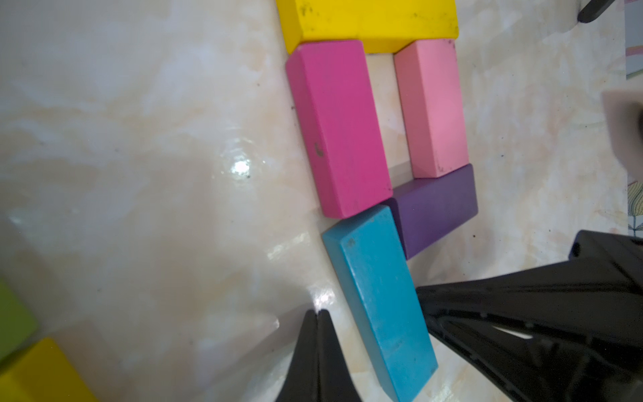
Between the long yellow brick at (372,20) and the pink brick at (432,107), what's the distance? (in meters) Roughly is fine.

0.05

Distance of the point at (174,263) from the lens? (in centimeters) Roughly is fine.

7

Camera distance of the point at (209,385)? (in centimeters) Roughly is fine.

8

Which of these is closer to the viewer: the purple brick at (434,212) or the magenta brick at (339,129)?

magenta brick

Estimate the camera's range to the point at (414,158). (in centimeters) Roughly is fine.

12

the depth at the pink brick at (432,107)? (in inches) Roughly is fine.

4

